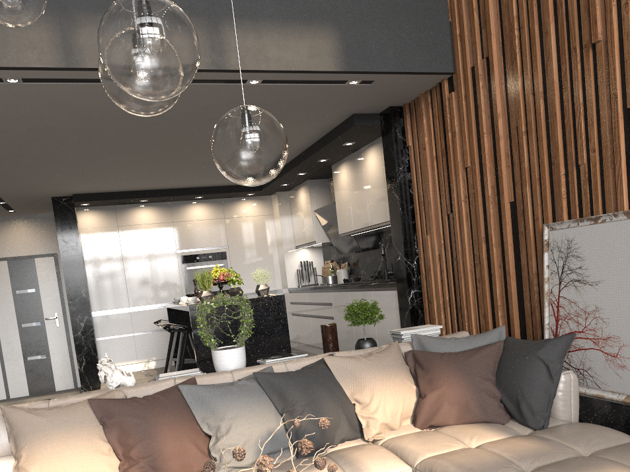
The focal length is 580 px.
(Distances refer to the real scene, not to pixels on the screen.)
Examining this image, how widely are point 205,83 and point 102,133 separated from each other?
135 cm

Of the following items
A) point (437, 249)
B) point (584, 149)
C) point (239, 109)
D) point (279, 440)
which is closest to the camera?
point (239, 109)

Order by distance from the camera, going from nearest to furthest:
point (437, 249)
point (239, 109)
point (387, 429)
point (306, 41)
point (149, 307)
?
point (239, 109) < point (387, 429) < point (306, 41) < point (437, 249) < point (149, 307)

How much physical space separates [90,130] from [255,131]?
3.52 meters

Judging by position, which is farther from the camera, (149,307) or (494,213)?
(149,307)

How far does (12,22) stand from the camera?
1679 millimetres

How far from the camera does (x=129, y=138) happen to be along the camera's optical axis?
5227mm

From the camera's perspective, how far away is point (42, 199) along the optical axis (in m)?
7.64

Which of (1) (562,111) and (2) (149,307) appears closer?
(1) (562,111)

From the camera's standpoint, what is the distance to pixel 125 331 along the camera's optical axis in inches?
312

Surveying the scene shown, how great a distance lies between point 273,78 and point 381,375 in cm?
216

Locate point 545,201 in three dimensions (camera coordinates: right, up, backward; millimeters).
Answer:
(1403, 208, -3584)

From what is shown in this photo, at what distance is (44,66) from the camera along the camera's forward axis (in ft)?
11.5

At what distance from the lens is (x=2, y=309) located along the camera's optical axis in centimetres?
840

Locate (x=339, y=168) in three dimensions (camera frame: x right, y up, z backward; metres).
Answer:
(0.28, 0.76, -6.79)

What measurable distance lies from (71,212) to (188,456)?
561cm

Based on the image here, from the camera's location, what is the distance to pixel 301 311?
315 inches

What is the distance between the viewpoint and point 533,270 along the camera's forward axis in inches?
146

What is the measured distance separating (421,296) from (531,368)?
206 cm

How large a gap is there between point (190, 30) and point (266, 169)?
46 centimetres

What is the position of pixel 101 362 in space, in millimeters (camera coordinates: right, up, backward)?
(-1261, -744, -3354)

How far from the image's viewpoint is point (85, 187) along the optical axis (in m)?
7.18
